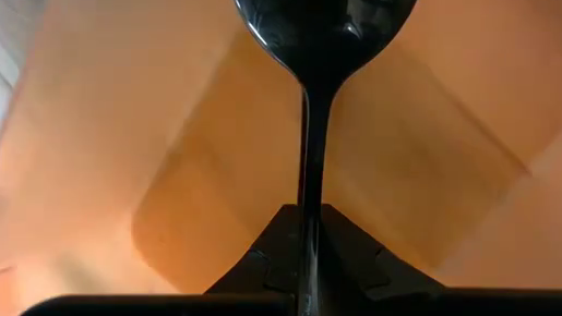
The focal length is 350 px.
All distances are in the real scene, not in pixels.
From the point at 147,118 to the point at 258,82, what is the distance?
0.050 meters

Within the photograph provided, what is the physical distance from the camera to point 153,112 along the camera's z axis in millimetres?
143

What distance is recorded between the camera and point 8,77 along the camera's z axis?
0.533ft

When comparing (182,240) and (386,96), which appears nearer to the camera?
(386,96)

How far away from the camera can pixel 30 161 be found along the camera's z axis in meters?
0.165

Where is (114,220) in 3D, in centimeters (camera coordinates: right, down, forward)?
(-7.4, 2.8, 15.5)

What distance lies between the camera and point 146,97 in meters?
0.143

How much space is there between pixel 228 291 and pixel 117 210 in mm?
115

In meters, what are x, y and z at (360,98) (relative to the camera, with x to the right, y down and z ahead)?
(0.027, -0.020, 0.120)

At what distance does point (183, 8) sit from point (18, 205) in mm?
128

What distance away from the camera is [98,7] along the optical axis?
0.475ft

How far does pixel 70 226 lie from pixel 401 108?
15.3 centimetres

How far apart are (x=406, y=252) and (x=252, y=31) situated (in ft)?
0.291

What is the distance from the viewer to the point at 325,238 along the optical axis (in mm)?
82

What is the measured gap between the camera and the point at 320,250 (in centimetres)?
8.4

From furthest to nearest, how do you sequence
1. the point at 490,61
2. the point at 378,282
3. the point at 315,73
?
the point at 490,61
the point at 315,73
the point at 378,282

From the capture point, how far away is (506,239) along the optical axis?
0.113m

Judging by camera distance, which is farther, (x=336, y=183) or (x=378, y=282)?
(x=336, y=183)

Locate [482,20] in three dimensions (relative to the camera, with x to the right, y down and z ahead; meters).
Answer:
(0.061, -0.042, 0.108)

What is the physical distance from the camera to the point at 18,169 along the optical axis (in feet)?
0.549

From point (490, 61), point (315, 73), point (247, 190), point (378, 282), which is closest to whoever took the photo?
point (378, 282)
